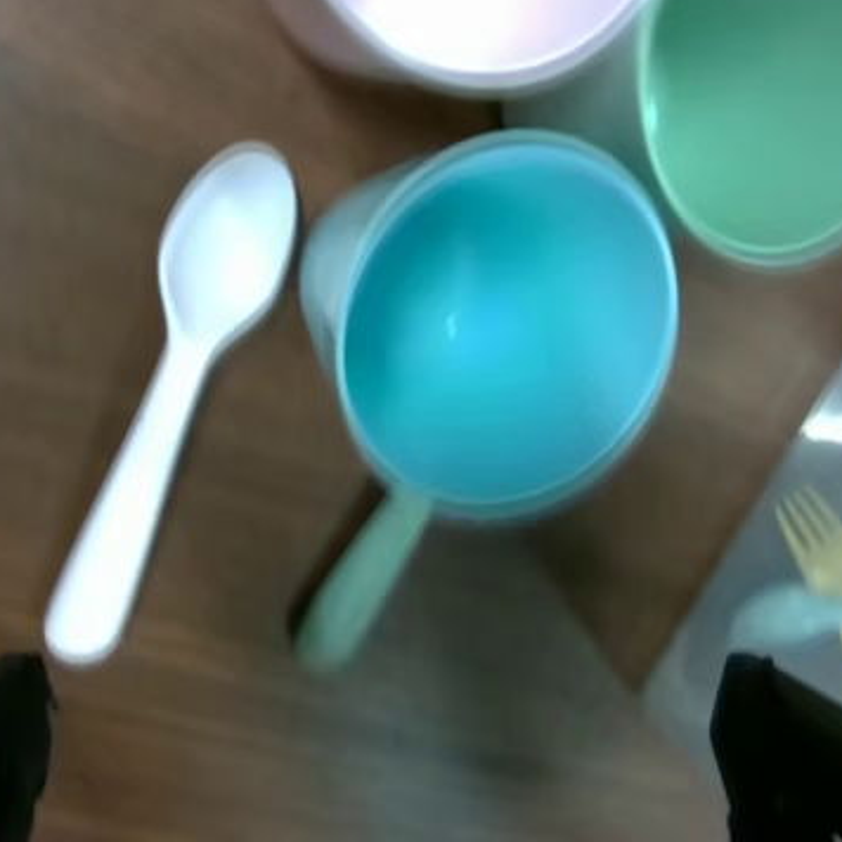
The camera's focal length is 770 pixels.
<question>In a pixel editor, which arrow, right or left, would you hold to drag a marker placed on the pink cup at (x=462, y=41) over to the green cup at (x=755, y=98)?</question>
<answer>Right</answer>
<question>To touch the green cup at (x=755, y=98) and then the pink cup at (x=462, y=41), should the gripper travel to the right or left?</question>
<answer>Left</answer>
